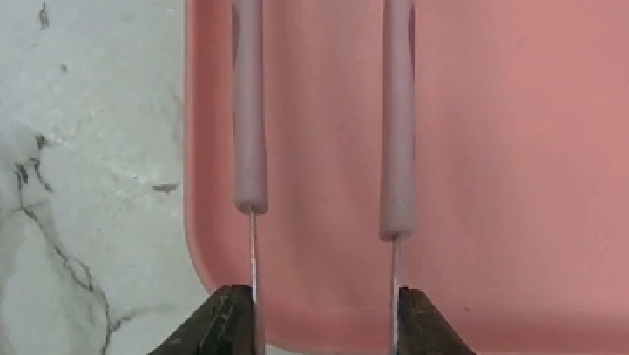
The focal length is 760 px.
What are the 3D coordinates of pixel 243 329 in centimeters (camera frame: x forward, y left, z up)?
(12.3, 1.1, -2.5)

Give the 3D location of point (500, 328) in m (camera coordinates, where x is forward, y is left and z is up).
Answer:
(0.193, -0.049, -0.039)

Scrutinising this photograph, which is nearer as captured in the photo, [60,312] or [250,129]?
[250,129]

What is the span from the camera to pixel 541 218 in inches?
7.55

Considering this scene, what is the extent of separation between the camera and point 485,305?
19.4 cm

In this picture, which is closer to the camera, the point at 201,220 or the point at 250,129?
the point at 250,129

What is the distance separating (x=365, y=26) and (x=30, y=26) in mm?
89

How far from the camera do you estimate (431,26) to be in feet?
0.63

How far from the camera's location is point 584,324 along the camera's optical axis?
19.1 centimetres

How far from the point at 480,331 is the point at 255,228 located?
6.4 centimetres

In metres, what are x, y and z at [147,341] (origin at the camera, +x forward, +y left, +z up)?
(0.207, 0.045, -0.045)

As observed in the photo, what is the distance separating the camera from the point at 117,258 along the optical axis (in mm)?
207

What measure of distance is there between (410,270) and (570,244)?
0.137 feet

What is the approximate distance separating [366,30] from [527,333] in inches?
3.48

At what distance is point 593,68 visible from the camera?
0.619 feet

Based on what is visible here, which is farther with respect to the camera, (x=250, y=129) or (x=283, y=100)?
(x=283, y=100)

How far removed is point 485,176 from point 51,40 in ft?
0.39

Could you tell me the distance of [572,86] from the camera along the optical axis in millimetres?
189

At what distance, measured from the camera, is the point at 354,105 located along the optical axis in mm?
196

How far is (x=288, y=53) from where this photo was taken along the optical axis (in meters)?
0.20

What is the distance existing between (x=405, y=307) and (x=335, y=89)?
8.2 cm
